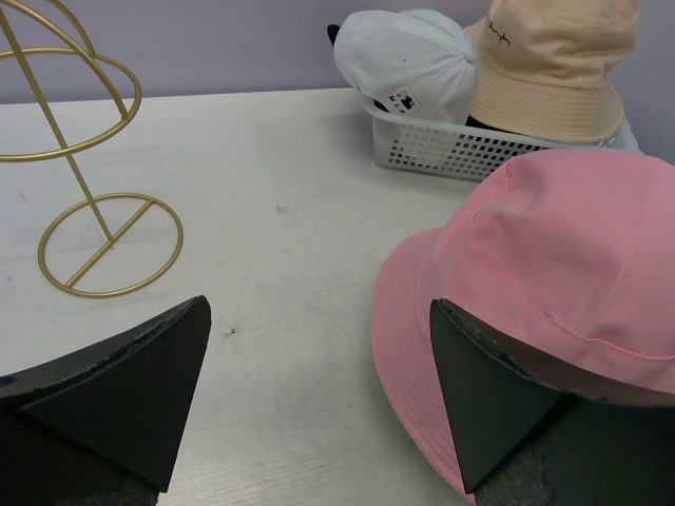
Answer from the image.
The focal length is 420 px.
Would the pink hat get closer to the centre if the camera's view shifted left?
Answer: no
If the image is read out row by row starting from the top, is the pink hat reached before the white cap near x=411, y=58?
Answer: no
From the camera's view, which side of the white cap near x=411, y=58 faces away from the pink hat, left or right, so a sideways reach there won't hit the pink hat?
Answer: left
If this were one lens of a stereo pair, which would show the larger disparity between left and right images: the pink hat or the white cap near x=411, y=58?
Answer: the pink hat
